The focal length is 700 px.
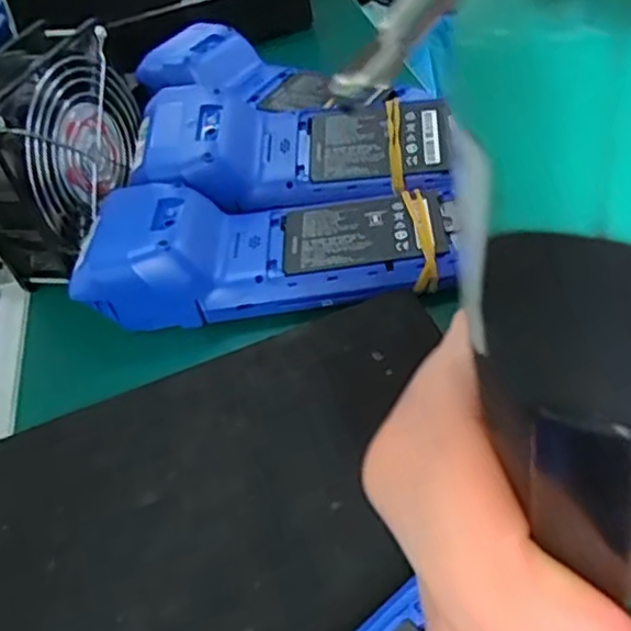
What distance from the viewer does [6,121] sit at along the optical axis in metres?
0.371

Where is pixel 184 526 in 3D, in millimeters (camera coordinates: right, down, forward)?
(-51, 84, 299)

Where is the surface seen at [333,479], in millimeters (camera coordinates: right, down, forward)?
(8, 69, 302)

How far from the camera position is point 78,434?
349 mm

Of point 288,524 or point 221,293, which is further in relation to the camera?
point 221,293

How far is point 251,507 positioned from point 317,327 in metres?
0.103

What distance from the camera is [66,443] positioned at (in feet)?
1.139

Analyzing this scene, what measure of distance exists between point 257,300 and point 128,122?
0.530ft

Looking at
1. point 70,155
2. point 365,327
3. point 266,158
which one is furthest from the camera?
point 266,158

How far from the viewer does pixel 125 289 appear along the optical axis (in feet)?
1.238

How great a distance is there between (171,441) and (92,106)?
8.22 inches

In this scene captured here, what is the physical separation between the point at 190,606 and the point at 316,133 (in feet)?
0.966

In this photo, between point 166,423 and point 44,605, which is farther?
point 166,423

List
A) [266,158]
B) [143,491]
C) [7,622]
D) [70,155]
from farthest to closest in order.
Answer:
[266,158] > [70,155] > [143,491] > [7,622]

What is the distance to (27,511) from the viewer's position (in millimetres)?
319

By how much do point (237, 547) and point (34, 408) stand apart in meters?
0.145

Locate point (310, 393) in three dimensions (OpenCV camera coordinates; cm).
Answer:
(-0.2, 3.6, 33.8)

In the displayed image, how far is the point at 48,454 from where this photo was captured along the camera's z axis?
343 mm

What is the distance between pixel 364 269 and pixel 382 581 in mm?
167

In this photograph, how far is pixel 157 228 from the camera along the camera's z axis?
0.381 m

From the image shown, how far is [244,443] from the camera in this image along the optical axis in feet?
1.064

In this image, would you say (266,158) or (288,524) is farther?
(266,158)

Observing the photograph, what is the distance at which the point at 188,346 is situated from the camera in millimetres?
389
